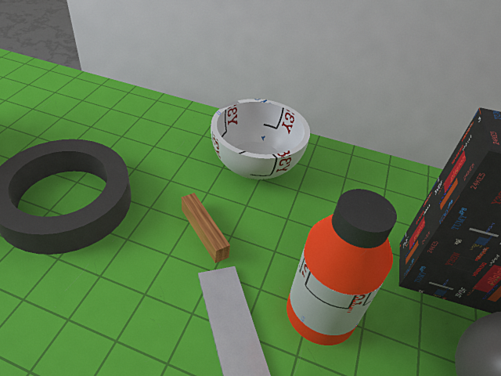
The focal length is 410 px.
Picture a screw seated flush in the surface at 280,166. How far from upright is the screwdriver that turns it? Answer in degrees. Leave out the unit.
81
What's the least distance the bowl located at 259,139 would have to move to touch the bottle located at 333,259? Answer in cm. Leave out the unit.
9
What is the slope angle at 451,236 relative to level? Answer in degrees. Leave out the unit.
90
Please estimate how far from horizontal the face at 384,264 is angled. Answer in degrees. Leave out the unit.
62
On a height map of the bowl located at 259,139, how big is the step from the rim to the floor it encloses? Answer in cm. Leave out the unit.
4
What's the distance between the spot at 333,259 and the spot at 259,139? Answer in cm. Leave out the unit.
21
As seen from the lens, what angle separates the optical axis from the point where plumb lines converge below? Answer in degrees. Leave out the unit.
46
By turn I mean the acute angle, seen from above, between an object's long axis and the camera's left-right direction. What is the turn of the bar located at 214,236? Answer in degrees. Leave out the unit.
58
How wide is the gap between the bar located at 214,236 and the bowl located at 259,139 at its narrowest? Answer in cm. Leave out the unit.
4
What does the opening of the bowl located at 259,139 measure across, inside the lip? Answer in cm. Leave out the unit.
8
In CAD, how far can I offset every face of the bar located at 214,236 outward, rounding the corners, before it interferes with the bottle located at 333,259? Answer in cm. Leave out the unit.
5
